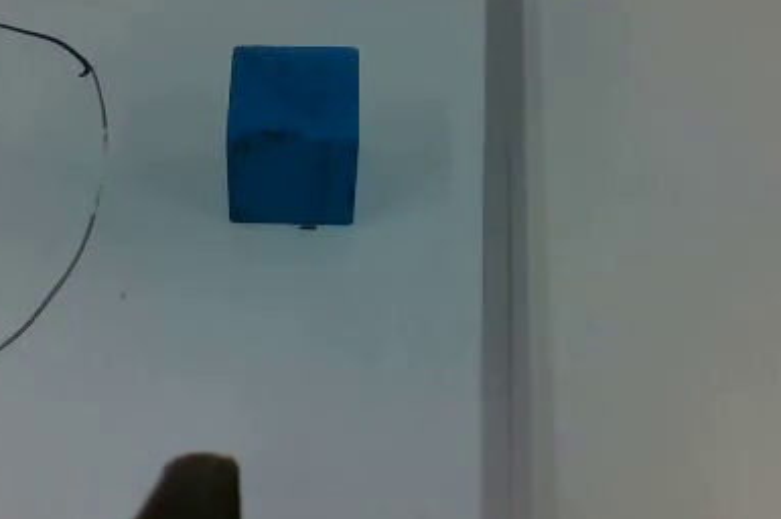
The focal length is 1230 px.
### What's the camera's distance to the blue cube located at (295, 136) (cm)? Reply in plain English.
The blue cube located at (295, 136) appears at a camera distance of 45.3 cm.

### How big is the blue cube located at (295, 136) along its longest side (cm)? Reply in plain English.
The actual length of the blue cube located at (295, 136) is close to 6.9 cm.

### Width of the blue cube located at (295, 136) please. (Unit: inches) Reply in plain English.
The physical width of the blue cube located at (295, 136) comes out to 1.9 in.

